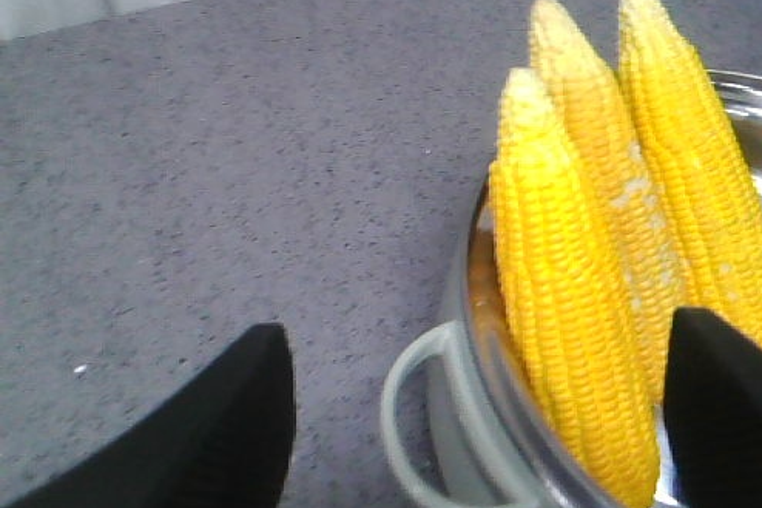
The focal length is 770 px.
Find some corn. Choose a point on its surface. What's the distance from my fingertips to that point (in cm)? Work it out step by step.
Where the fingertips would meet: at (478, 366), depth: about 12.0 cm
Corn: at (563, 291), depth: about 27.9 cm
Ahead = object depth - fingertip depth = 27.9 - 12.0 = 15.9 cm
Right of the fingertips: about 3.1 cm
Down from the fingertips: about 1.2 cm
Straight-line distance = sqrt(ahead^2 + right^2 + down^2) = sqrt(15.9^2 + 3.1^2 + 1.2^2) = 16.2 cm
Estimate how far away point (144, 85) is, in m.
0.511
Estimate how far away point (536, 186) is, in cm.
27.6
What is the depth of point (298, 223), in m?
0.458
